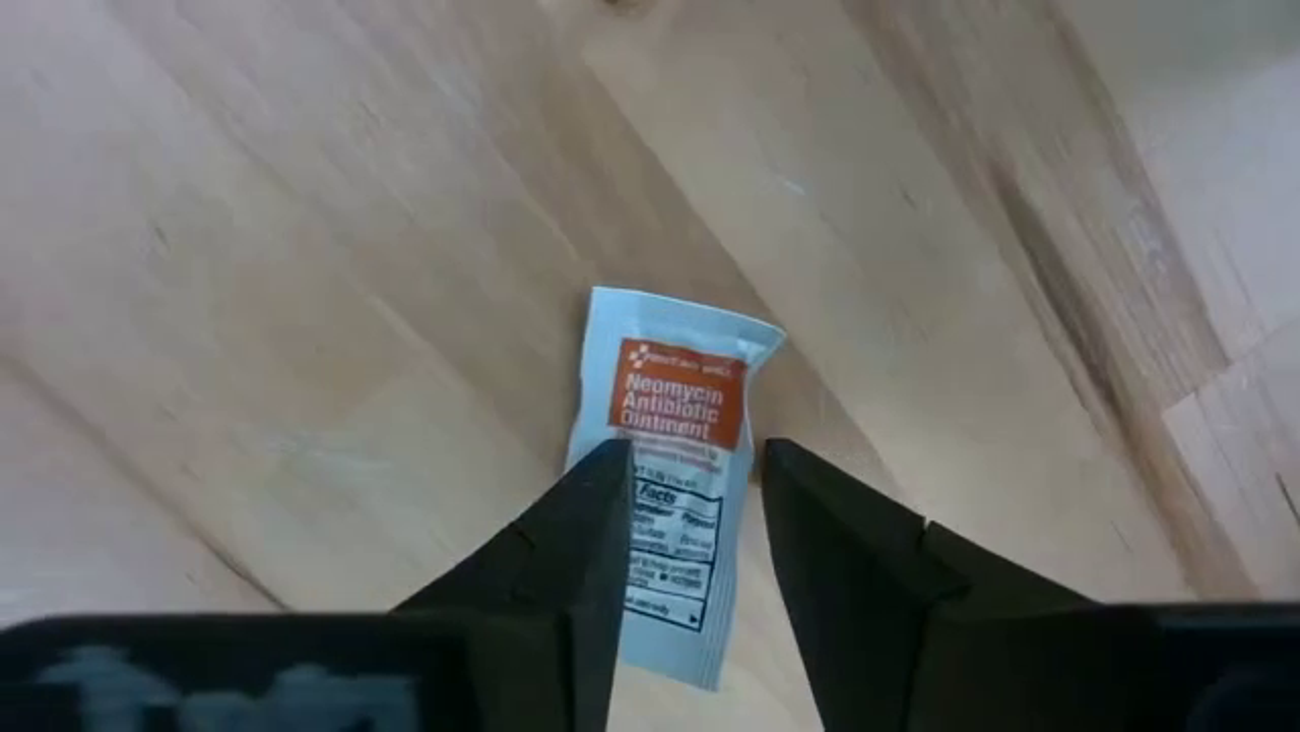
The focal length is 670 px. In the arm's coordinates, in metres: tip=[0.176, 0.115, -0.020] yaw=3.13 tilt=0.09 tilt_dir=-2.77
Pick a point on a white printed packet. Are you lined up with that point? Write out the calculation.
White printed packet: pixel (675, 352)
Going straight down, the gripper lands at: (710, 478)
Offset right in the picture ≈ -0.007 m
Offset up in the picture ≈ 0.024 m
Picture right, in the arm's axes = (cos(yaw), sin(yaw)) = (cos(3.13), sin(3.13)) = (-1.000, 0.012)
Picture up, in the arm's axes = (-sin(yaw), cos(yaw)) = (-0.012, -1.000)
Move = offset right * picture right + offset up * picture up = -0.007 * (-1.000, 0.012) + 0.024 * (-0.012, -1.000) = (0.007, -0.024) m
New position = tip + move = (0.176, 0.115) + (0.007, -0.024) = (0.183, 0.091) m
Distance to move = sqrt(0.007^2 + (-0.024)^2) = 0.025 m
Lined up (within 0.02 m)? 0.025 >= 0.02, so no
